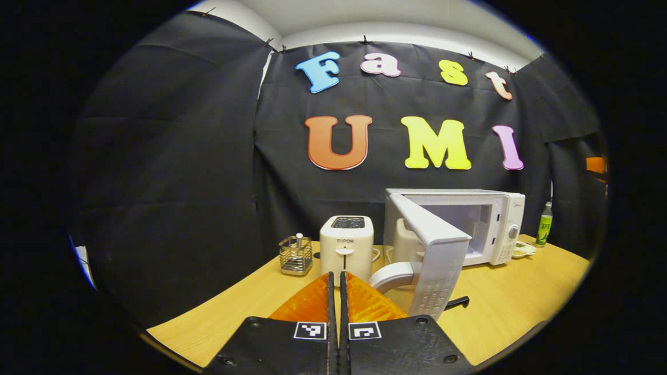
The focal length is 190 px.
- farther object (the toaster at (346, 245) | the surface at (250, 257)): The surface at (250, 257)
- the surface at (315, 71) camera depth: 35.1 in
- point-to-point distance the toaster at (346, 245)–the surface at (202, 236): 23.8 in
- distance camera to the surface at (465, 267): 15.2 in
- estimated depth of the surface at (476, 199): 14.5 in
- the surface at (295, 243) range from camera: 18.4 in
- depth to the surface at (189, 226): 21.2 in
